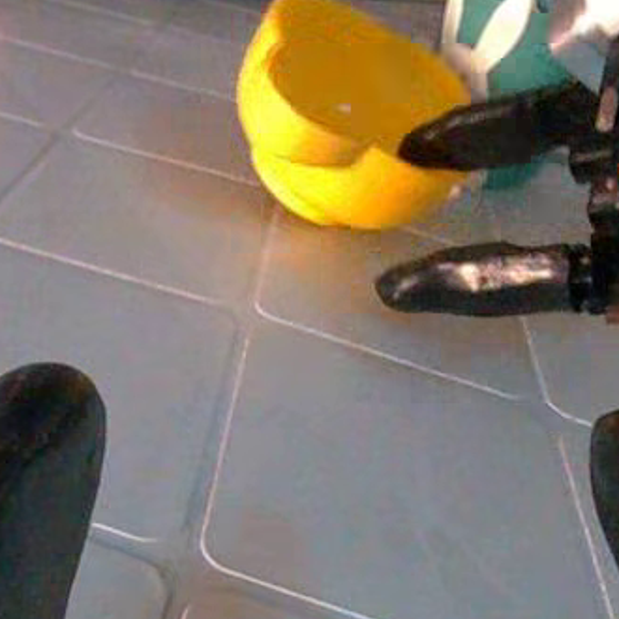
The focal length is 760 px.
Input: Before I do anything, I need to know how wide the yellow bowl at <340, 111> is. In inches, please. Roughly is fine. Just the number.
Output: 4
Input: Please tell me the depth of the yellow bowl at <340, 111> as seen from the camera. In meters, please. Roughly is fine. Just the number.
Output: 0.32
